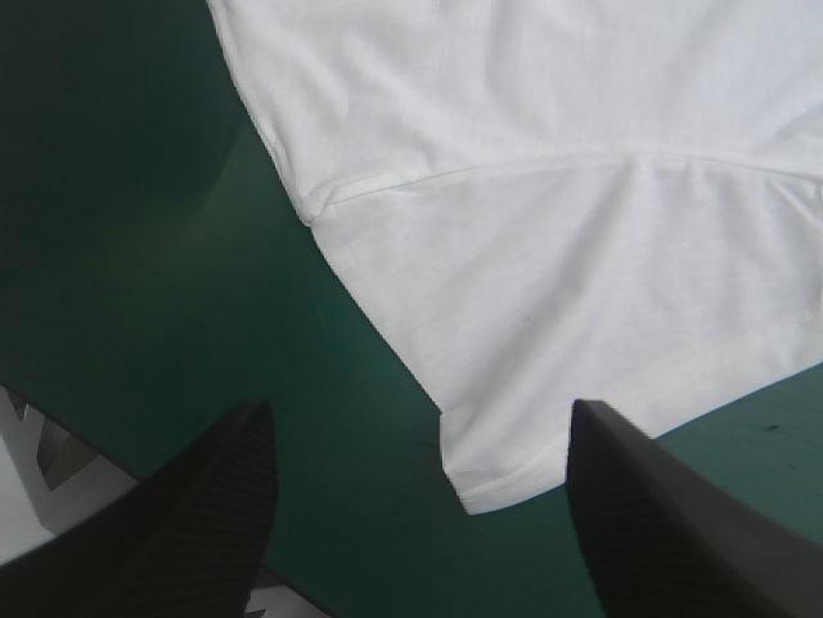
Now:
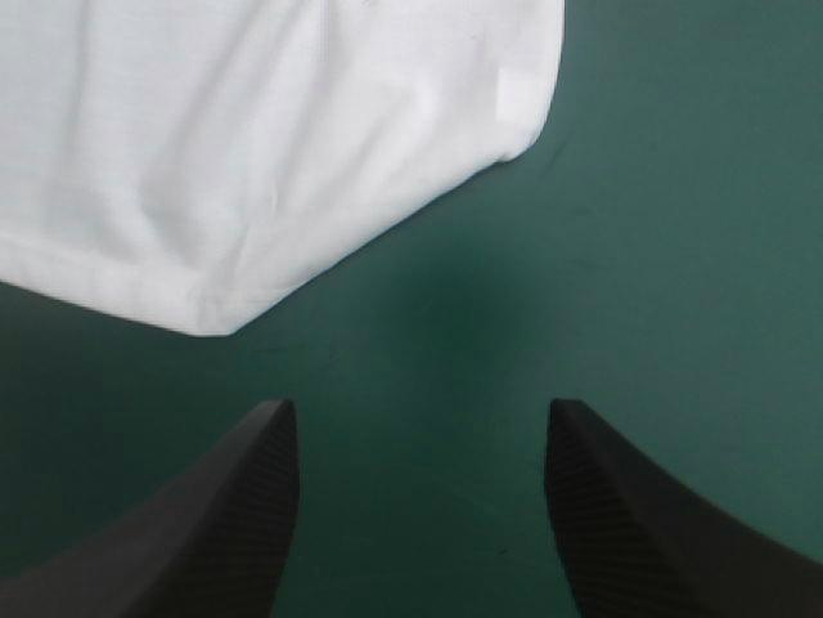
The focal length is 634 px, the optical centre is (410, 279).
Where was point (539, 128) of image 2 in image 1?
out of view
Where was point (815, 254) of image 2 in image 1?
out of view
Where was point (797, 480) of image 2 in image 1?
out of view
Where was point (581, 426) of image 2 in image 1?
on the gripper
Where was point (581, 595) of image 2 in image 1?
on the gripper
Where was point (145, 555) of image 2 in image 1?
on the gripper
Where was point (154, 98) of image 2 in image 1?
out of view
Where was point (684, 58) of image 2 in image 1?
out of view
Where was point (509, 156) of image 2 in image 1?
out of view
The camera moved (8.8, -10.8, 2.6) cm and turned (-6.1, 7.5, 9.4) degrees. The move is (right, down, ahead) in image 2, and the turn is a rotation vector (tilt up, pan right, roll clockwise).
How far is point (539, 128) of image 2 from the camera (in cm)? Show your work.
Match in image 1: out of view, so can't triangulate
Depth by eye ≈ 25.4 cm
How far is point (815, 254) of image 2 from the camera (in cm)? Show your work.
Match in image 1: out of view, so can't triangulate
Depth by eye ≈ 25.4 cm
